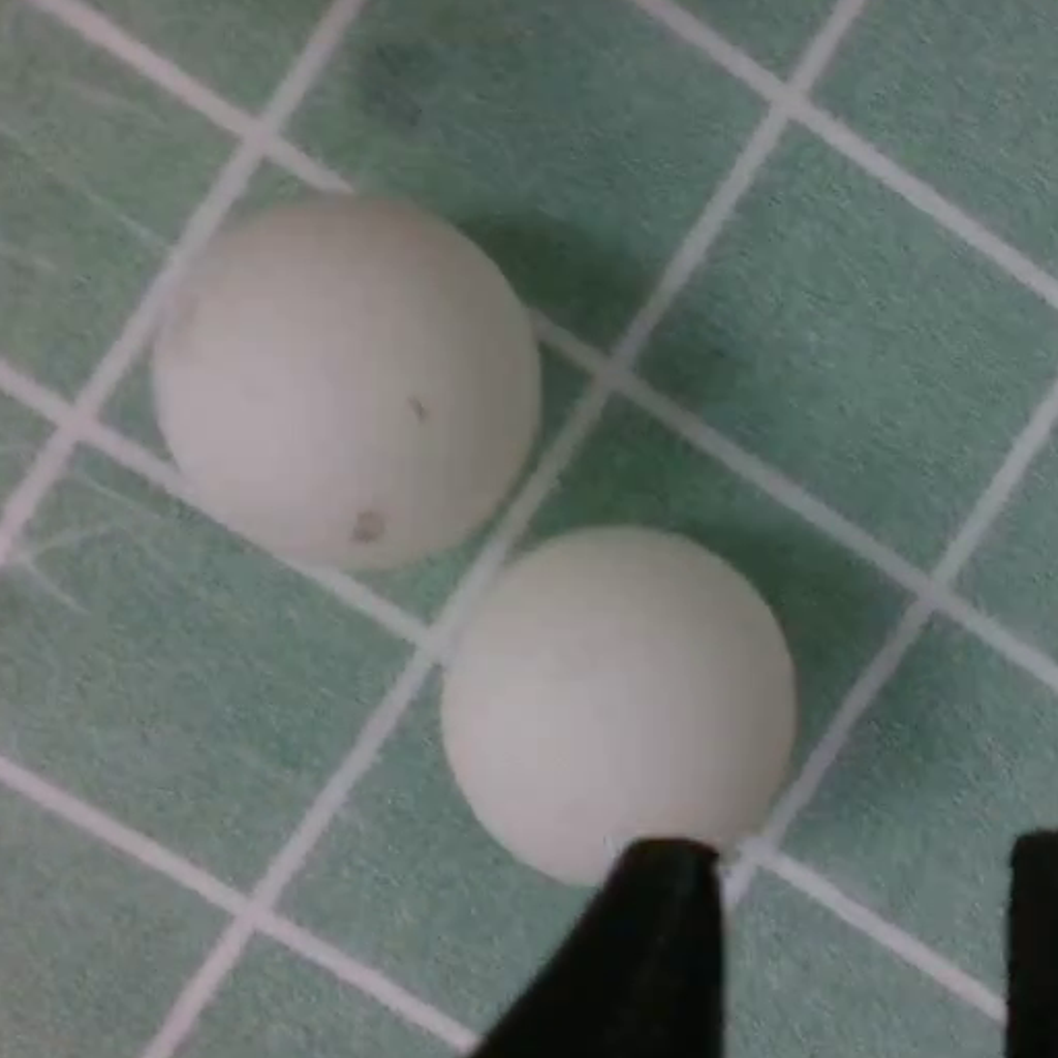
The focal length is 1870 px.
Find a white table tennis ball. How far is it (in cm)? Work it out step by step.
Pixel: (616, 701)
Opposite edges: (445, 745), (789, 652)
Apparent size = sqrt((789 - 445)^2 + (745 - 652)^2) = 356 px
Real size: about 3.9 cm
Distance = focal length * real size / apparent size = 1870 * 3.9 / 356 = 20.5 cm
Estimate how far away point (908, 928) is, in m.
0.241
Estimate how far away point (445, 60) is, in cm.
22.0
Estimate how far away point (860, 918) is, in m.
0.240
